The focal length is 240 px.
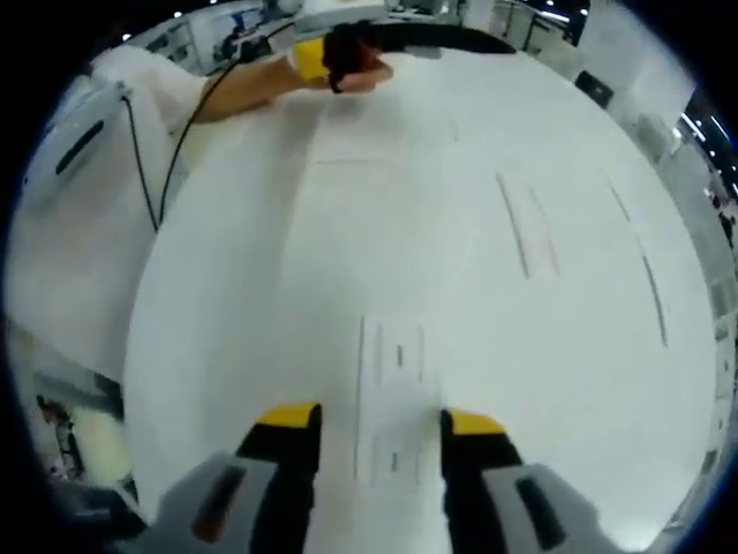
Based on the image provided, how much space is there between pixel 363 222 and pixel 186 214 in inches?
6.94

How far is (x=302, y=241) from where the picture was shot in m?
0.154

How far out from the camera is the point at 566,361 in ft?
0.420

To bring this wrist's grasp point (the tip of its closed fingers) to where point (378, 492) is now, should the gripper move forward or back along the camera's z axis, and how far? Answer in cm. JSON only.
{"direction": "back", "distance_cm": 2.4}

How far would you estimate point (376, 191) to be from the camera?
16.9 cm

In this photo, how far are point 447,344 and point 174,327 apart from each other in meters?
0.192

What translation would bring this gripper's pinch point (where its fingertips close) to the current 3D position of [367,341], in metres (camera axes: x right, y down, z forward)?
(-0.018, -0.031, 0.006)

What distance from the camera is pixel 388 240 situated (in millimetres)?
155

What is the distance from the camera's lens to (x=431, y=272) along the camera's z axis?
0.148 metres

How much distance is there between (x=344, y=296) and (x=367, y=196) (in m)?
0.078

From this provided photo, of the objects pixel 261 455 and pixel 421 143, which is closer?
pixel 261 455

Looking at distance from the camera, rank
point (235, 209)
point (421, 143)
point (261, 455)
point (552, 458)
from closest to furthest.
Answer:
point (261, 455) < point (552, 458) < point (235, 209) < point (421, 143)

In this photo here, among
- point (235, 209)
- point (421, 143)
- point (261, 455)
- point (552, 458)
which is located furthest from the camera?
point (421, 143)

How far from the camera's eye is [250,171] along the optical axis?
181 millimetres

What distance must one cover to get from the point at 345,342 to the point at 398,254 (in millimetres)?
63

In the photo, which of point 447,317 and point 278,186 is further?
point 278,186

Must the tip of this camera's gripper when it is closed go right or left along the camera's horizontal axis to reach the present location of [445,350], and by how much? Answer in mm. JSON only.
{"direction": "right", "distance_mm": 26}

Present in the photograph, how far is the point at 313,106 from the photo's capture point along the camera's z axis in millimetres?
221

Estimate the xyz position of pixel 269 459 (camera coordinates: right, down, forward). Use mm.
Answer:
(-38, 57, 64)

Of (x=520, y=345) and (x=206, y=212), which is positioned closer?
(x=520, y=345)

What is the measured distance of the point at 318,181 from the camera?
173 millimetres

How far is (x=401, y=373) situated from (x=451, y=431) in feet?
0.162

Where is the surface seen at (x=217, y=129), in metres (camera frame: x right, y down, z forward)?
(-0.227, -0.233, 0.221)

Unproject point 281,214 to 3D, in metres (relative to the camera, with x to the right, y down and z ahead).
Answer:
(-0.072, -0.061, 0.162)

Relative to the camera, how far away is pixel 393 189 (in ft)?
0.557

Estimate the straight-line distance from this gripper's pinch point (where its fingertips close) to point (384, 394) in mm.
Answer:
10

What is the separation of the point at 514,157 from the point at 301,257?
229 mm
